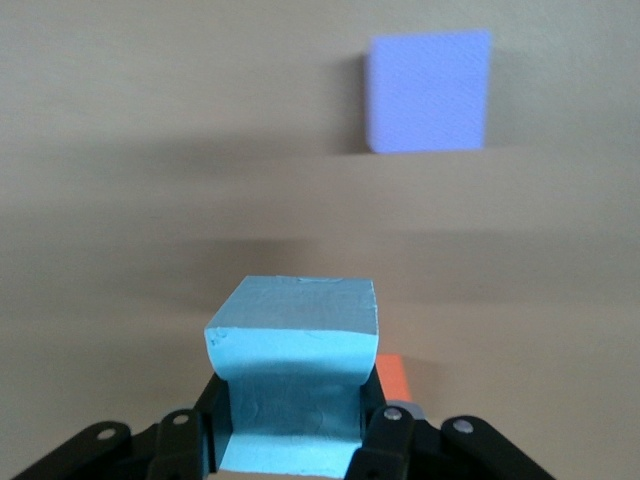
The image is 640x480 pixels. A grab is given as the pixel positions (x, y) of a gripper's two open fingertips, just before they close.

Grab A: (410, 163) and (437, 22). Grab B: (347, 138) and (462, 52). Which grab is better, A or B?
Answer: A

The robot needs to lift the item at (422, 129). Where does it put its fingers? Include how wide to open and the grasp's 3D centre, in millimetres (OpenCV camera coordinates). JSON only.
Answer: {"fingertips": [[346, 99], [489, 94]], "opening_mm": 79, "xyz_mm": [53, -81, 216]}

